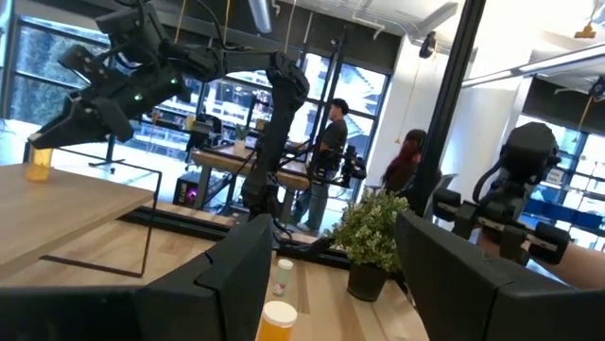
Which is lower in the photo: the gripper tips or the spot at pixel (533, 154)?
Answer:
In the photo, the gripper tips appear lower than the spot at pixel (533, 154).
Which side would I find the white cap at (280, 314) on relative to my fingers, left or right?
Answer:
Left, no doubt.
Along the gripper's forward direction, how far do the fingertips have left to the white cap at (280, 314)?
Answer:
The white cap at (280, 314): 8.2 inches.
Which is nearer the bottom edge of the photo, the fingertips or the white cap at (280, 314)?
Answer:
The white cap at (280, 314) is closer to the bottom edge than the fingertips.
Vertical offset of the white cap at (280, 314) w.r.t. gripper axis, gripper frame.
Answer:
9.7 inches down in the wrist view.
